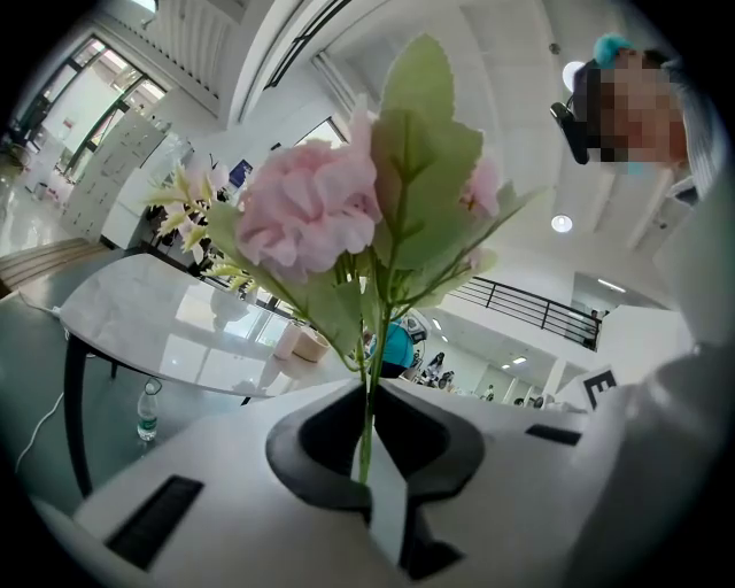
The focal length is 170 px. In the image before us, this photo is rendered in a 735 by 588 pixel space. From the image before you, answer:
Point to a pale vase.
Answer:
(229, 304)

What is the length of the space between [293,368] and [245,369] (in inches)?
7.54

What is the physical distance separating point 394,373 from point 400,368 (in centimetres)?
9.3

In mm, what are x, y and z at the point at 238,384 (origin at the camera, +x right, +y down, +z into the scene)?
(-281, 198, 305)

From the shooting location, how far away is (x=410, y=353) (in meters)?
1.69

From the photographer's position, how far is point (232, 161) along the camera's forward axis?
2.05 m

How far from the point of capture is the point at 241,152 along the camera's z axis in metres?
2.08

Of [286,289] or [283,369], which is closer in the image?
[286,289]

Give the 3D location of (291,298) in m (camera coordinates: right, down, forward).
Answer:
(-0.048, 0.002, 0.105)

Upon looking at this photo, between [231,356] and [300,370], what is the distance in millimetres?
239

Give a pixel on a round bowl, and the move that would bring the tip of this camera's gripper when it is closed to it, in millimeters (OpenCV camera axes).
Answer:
(311,345), offset (-223, 148, 545)

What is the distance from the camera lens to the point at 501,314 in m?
4.07

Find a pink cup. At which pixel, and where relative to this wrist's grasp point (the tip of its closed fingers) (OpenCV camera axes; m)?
(284, 342), offset (-0.279, 0.107, 0.422)

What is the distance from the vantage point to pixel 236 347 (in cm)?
42.8

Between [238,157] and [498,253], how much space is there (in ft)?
22.24

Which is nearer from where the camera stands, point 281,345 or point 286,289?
point 286,289

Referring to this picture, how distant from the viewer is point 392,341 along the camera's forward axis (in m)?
1.66

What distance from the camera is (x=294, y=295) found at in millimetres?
105

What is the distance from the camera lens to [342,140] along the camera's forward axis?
3582 mm
